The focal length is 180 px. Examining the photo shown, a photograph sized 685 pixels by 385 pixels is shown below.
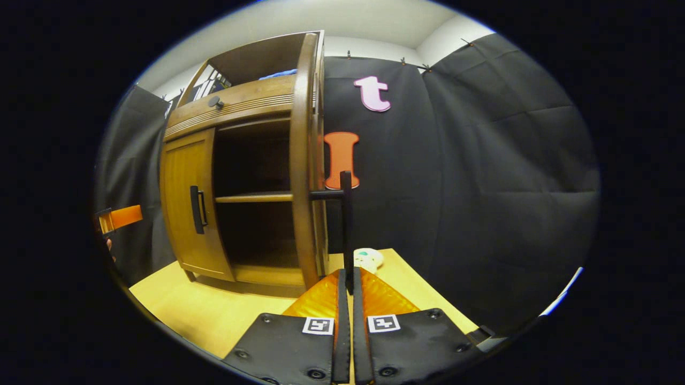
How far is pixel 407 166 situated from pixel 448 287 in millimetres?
789

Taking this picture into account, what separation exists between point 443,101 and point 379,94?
380 millimetres

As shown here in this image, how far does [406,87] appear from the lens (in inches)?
31.06

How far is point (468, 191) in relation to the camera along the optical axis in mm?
659

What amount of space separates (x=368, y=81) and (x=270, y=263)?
1.13 meters

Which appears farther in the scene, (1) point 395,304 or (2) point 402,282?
(2) point 402,282

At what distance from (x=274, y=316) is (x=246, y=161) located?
737 mm

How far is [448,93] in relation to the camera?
0.68 meters

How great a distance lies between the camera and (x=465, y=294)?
585mm

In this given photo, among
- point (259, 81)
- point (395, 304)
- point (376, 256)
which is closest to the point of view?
point (395, 304)

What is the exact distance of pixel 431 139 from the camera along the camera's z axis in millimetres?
796

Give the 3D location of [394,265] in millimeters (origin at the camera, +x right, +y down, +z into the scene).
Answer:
(217, 335, 661)

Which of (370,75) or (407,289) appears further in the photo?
(370,75)

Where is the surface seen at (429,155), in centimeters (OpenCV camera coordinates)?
(45.4, -24.7, 80.0)

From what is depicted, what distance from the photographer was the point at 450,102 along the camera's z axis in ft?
2.23

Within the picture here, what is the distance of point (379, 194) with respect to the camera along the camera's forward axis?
2.691 ft

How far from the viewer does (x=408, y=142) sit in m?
0.80
